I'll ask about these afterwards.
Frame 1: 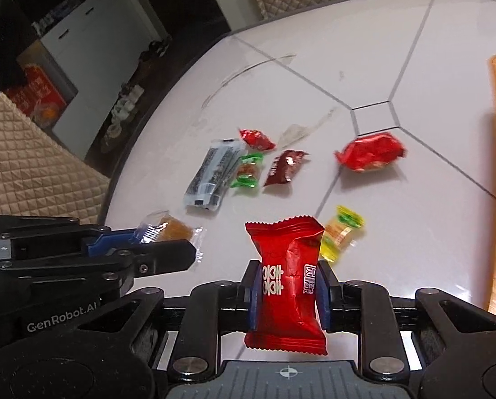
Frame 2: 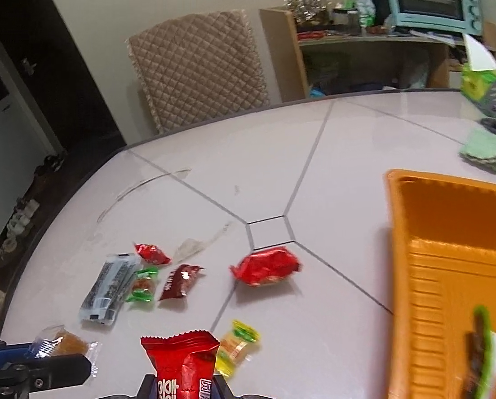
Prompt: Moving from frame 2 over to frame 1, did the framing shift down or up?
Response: down

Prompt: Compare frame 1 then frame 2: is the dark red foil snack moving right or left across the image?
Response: left

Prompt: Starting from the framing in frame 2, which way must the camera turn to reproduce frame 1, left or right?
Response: left

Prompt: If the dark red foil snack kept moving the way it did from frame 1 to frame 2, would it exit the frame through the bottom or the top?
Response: the bottom

